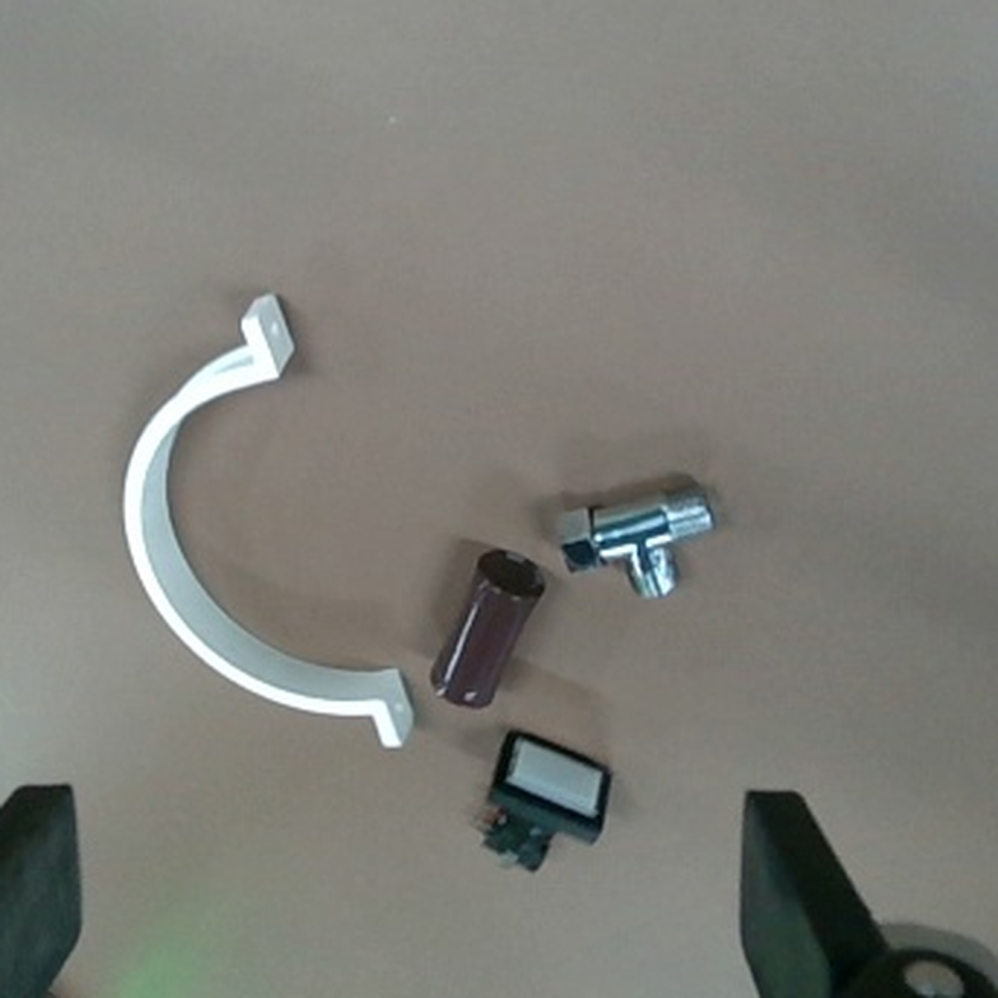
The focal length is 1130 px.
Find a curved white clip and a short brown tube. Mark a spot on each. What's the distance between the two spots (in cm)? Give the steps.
Curved white clip: pixel (216, 638), depth ≈ 48.8 cm
Short brown tube: pixel (507, 586), depth ≈ 44.5 cm
Offset in the image plane ≈ 12.8 cm
Depth offset = 48.8 − 44.5 = 4.3 cm
Total distance = √(offset in the image plane² + depth offset²) = √(12.8² + 4.3²) = 13.5 cm
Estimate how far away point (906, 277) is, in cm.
39.2
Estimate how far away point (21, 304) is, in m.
0.457
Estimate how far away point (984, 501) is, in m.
0.419
